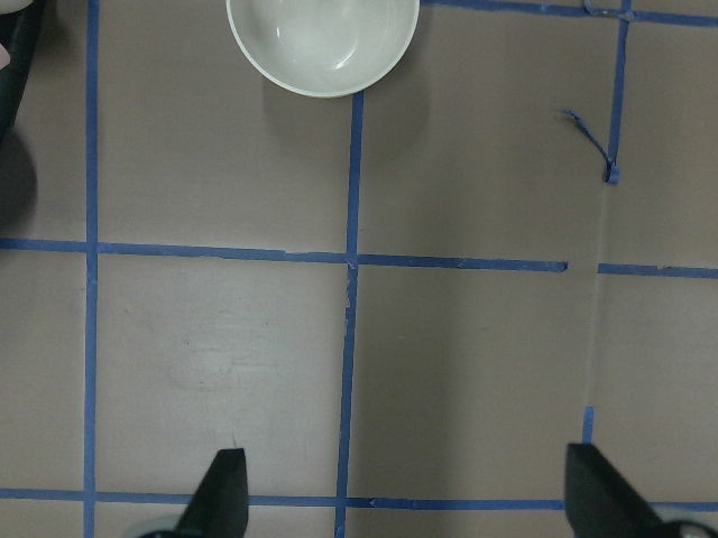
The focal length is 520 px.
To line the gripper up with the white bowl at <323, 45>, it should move 49 millimetres left and 223 millimetres up.
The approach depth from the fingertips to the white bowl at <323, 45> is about 331 millimetres.
